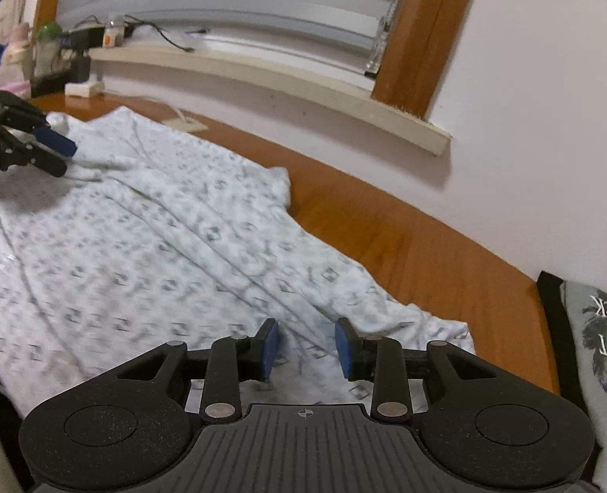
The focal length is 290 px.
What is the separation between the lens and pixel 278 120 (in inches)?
15.96

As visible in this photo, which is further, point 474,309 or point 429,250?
point 429,250

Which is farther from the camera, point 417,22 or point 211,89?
point 211,89

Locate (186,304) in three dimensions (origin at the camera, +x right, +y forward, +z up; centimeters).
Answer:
(-7.2, 16.6, -3.5)

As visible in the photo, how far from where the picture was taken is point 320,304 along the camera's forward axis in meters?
0.159

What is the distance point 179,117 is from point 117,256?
345 mm

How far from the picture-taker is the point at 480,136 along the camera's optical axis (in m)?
0.296

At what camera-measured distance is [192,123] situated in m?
0.413

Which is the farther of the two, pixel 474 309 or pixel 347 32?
pixel 347 32

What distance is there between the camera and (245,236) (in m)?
0.209

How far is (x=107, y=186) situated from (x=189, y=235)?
4.46 inches

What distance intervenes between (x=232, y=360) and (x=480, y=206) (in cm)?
37.5

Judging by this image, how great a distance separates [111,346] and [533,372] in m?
0.342

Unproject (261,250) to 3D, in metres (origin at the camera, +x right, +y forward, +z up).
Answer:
(-0.029, 0.202, -0.002)

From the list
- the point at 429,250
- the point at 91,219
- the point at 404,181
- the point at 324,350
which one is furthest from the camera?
the point at 404,181

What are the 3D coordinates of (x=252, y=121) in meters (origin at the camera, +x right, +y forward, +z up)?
(-0.080, 0.423, 0.196)

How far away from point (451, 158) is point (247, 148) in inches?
10.67

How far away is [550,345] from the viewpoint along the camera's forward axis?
23.5cm

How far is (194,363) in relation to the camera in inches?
3.09

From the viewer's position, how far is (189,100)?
1.474ft

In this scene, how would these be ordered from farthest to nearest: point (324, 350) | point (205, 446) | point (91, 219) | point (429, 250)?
1. point (429, 250)
2. point (91, 219)
3. point (324, 350)
4. point (205, 446)

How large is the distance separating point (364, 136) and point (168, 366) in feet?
1.201

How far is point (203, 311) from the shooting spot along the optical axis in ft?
0.546
